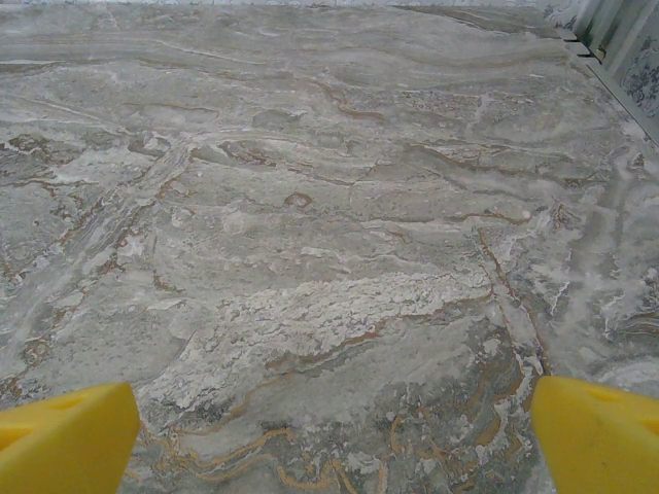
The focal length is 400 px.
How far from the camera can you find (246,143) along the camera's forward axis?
9.80 inches

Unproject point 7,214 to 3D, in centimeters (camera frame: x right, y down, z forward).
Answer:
(-17.0, -1.7, 20.9)

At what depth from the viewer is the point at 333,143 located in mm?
251

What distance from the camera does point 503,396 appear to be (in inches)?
6.18

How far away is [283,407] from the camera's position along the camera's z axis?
0.152 metres

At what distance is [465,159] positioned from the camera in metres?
0.245

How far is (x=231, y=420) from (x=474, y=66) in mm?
308

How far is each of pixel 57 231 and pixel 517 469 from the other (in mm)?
231

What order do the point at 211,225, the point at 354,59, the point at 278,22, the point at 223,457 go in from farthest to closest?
the point at 278,22
the point at 354,59
the point at 211,225
the point at 223,457

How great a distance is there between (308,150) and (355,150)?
2.9 centimetres

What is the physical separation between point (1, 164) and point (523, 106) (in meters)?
0.337

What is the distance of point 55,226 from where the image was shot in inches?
8.05

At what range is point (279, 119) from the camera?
0.265 meters

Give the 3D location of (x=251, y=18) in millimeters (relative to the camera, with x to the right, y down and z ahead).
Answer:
(-72, -208, 362)

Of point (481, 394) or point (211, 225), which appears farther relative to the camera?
point (211, 225)

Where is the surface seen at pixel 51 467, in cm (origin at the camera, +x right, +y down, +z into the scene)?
(-4.7, 3.7, 6.7)

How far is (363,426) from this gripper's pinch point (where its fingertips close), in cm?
6.5

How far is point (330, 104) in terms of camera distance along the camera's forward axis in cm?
27.8

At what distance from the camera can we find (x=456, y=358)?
166mm

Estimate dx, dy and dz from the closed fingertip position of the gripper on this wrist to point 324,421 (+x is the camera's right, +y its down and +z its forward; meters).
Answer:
(-0.003, 0.029, 0.056)

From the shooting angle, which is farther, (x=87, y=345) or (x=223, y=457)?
(x=87, y=345)

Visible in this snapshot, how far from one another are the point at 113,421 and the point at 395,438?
0.324ft

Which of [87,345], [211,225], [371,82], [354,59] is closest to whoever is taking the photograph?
[87,345]

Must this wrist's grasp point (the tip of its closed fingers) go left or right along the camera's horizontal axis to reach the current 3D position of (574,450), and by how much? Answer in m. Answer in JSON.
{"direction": "right", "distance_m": 0.047}

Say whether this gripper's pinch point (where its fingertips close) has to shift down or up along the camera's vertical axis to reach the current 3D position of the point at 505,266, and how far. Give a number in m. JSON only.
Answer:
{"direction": "up", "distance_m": 0.026}

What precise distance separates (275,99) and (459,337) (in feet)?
0.661
